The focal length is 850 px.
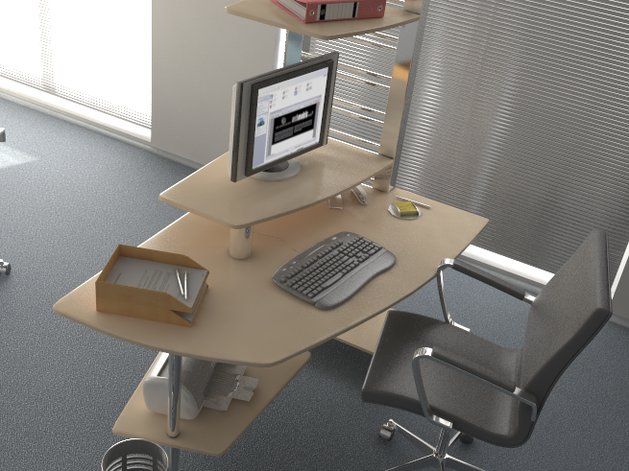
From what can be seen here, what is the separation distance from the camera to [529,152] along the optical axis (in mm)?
4164

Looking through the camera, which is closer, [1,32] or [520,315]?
[520,315]

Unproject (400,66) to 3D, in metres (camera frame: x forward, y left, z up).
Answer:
(3.27, -0.33, 0.64)

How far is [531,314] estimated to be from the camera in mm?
2930

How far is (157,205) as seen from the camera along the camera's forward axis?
4679mm

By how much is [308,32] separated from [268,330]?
999 mm

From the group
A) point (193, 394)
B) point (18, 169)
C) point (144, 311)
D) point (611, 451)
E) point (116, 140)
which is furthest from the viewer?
point (116, 140)

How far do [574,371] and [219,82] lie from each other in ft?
7.99

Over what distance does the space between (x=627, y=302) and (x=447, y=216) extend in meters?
1.30

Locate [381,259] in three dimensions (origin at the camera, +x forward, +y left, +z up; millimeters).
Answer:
(3061, -240, -87)

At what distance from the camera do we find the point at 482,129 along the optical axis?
4230 mm

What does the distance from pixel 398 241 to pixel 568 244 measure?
141cm

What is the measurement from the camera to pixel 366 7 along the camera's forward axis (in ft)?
9.87

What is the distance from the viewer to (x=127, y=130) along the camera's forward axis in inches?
209

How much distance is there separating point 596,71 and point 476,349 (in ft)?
5.06

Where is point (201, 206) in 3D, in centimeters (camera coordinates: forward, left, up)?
(296, 39, 10)

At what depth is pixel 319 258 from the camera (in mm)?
3015

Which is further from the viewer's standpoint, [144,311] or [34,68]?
[34,68]

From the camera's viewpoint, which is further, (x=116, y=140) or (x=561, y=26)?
(x=116, y=140)

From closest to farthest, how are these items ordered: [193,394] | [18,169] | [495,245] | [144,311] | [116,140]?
1. [144,311]
2. [193,394]
3. [495,245]
4. [18,169]
5. [116,140]

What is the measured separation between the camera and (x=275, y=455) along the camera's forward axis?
320 cm

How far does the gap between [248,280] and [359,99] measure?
6.15 ft

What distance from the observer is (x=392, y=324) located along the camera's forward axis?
10.1ft
